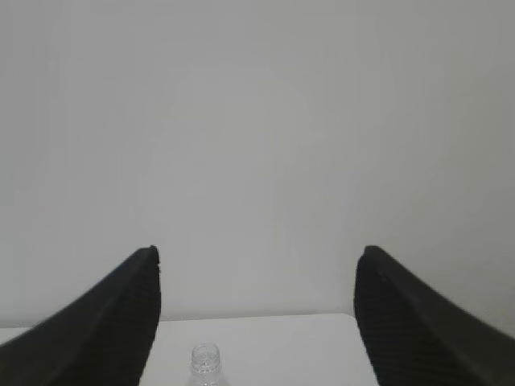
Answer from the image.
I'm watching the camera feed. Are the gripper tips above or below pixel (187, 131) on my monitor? Below
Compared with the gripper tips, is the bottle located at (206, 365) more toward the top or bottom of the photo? Bottom
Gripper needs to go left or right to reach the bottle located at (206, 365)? Left
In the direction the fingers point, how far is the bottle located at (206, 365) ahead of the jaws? Around 0.183 meters
